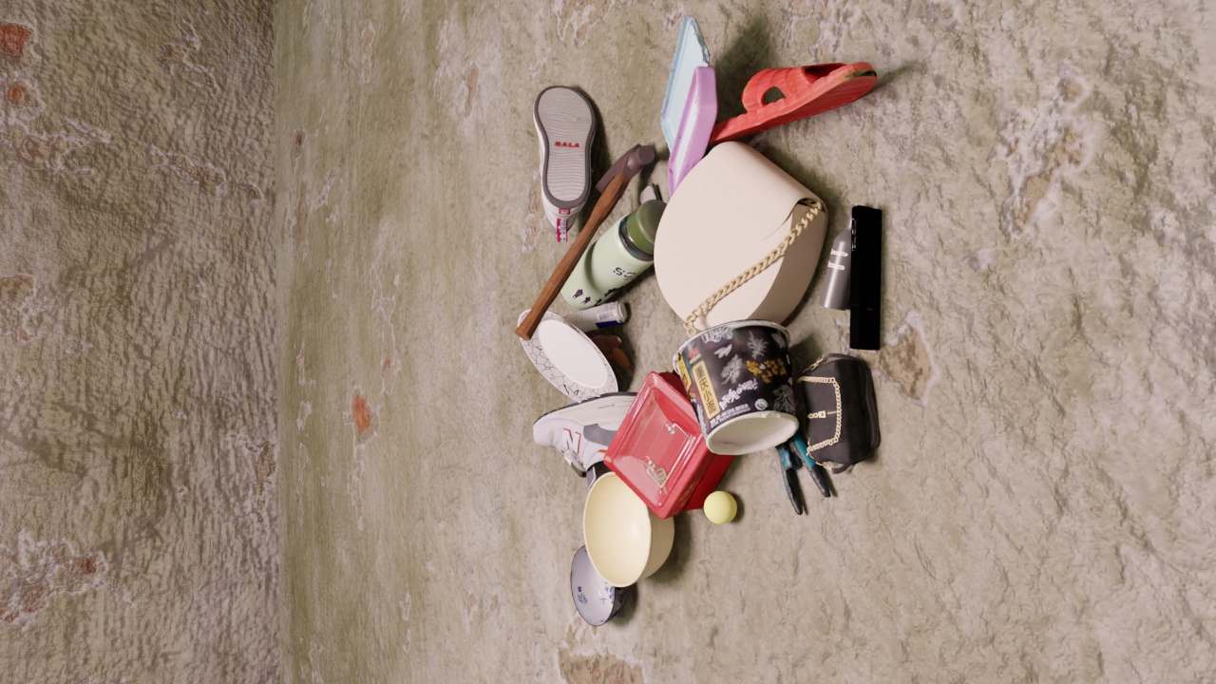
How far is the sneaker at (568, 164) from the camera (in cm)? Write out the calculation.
Edge pixels: (551, 86), (566, 242)
Actual size across the view: about 24.7 cm
Size in the image = sqrt((566 - 551)^2 + (242 - 86)^2) = 157 px
Focal length: about 870 px
Depth = focal length * actual size / size in the image = 870 * 24.7 / 157 = 136.9 cm
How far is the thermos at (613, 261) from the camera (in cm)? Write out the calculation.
Edge pixels: (561, 290), (663, 210)
Actual size across the view: about 18.3 cm
Size in the image = sqrt((663 - 561)^2 + (290 - 210)^2) = 130 px
Depth = focal length * actual size / size in the image = 870 * 18.3 / 130 = 122.5 cm
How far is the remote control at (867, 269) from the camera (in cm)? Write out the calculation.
Edge pixels: (866, 206), (864, 350)
Actual size across the view: about 15.1 cm
Size in the image = sqrt((866 - 864)^2 + (350 - 206)^2) = 144 px
Depth = focal length * actual size / size in the image = 870 * 15.1 / 144 = 91.2 cm
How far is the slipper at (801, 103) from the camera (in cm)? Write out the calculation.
Edge pixels: (714, 125), (876, 73)
Actual size across the view: about 19.1 cm
Size in the image = sqrt((876 - 714)^2 + (125 - 73)^2) = 170 px
Depth = focal length * actual size / size in the image = 870 * 19.1 / 170 = 97.7 cm
